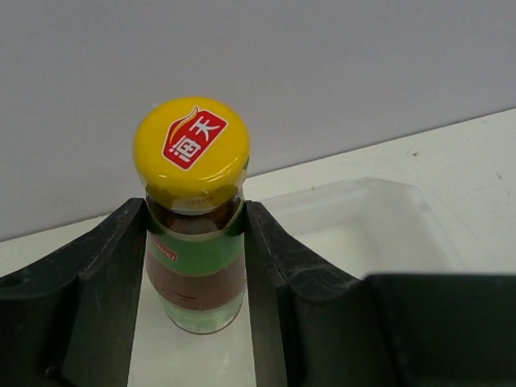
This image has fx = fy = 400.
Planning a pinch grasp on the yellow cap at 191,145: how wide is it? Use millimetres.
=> The span of the yellow cap at 191,145 from edge to edge is 33 millimetres.
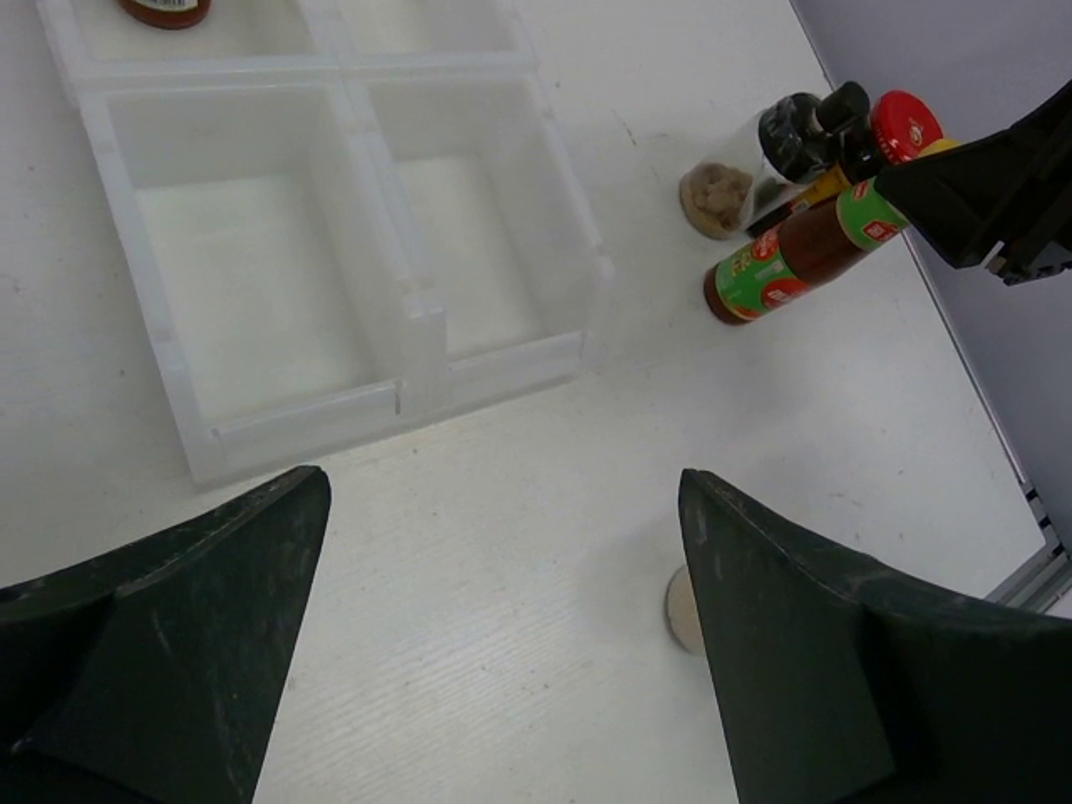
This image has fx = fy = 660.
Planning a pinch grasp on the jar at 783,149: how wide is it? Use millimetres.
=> The span of the jar at 783,149 from edge to edge is 59 millimetres.
